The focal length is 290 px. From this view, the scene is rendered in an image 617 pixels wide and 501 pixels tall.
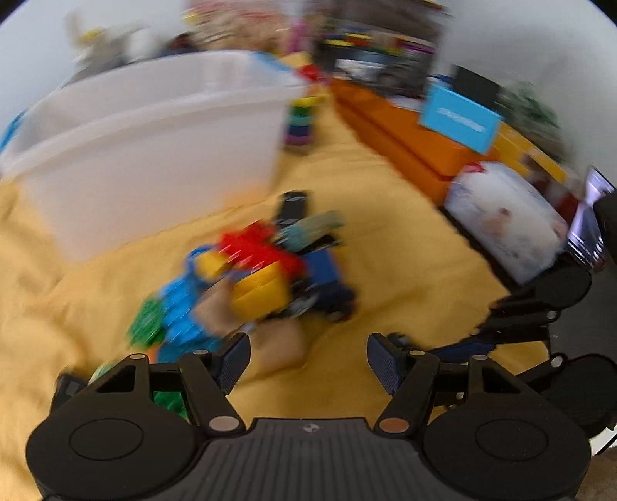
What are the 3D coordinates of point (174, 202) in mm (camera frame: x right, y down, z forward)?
(-114, -62, 223)

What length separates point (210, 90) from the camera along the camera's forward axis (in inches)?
11.07

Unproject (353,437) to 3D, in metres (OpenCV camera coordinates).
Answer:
(0.010, 0.035, 0.055)

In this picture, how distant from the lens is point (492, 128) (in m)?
0.257

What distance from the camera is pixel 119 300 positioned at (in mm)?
191

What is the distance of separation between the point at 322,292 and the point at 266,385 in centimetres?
7.3

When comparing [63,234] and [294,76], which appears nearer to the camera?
[63,234]

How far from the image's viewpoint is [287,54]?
1.437 feet

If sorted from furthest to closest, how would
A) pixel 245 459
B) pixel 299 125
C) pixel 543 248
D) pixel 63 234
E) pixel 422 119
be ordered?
pixel 299 125, pixel 422 119, pixel 543 248, pixel 63 234, pixel 245 459

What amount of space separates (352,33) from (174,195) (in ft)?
1.673

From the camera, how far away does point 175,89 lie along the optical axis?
256 mm

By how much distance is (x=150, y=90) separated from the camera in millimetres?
239

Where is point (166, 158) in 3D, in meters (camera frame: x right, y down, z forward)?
(-0.105, -0.087, 0.184)

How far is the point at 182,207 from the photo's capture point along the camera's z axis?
0.765 ft

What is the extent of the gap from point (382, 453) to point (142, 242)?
9.95 inches

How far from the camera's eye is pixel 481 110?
9.82 inches

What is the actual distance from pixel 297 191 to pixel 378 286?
0.417ft

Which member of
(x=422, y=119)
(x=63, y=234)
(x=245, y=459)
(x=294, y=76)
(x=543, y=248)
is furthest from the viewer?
(x=422, y=119)

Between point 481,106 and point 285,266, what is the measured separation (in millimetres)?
291

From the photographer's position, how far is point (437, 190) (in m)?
0.335

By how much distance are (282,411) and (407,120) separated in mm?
373

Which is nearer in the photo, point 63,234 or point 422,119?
point 63,234

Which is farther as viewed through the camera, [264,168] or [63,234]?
[264,168]
